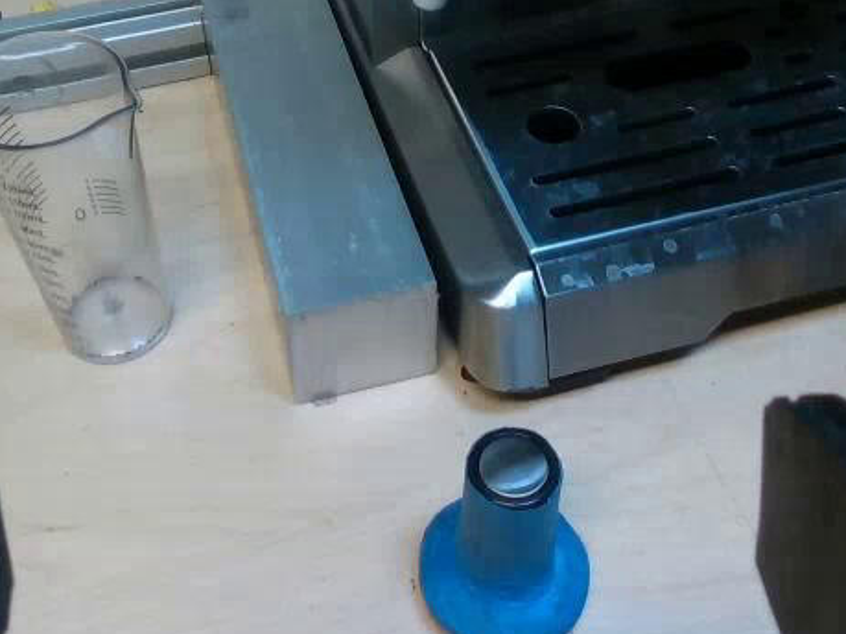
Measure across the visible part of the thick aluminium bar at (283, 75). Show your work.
Actual span ≈ 5.1 cm
Edges: (221, 91), (350, 59)
Span in pixels = √((350 - 221)² + (91 - 59)²) = 133 px
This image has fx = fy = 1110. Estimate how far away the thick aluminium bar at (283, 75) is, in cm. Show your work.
Depth = focal length · actual span / span in pixels = 1110 · 5.1 / 133 = 42.6 cm
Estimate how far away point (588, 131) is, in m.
0.39
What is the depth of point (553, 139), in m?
0.40
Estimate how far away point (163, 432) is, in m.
0.38
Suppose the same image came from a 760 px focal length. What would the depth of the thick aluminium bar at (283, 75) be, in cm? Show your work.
Depth = focal length · actual span / span in pixels = 760 · 5.1 / 133 = 29.1 cm
